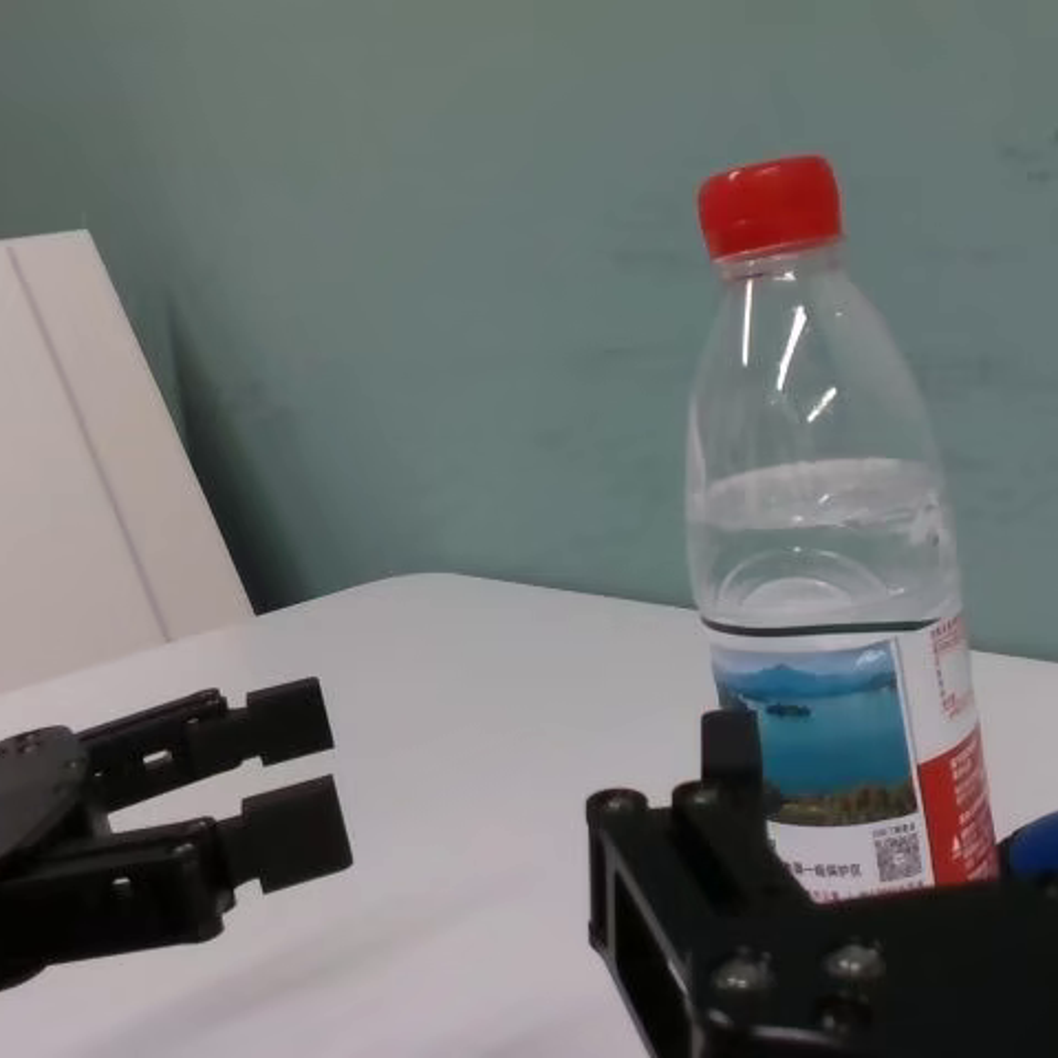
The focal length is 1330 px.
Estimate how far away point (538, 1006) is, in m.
0.406
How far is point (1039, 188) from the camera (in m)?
0.563
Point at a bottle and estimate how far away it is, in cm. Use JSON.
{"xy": [823, 563], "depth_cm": 29.2}
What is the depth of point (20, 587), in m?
1.134
